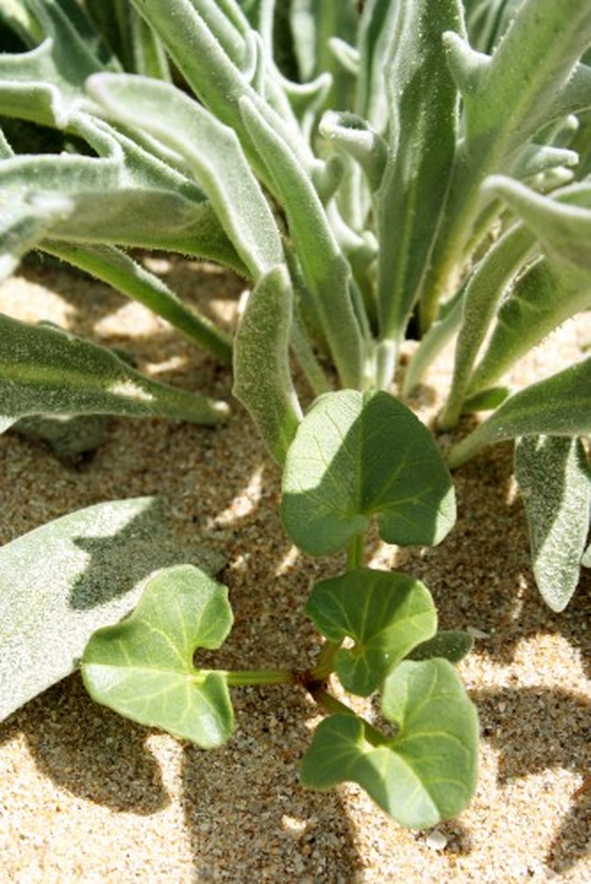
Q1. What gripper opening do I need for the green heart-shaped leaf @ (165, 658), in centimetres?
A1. 3.1 cm

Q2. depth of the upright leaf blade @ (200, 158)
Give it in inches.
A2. 12.2 in

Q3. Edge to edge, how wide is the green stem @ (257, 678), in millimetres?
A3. 3 mm

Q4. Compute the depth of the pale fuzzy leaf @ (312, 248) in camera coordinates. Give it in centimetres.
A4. 36.6 cm

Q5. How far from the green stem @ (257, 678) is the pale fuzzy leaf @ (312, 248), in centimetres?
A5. 9.6 cm

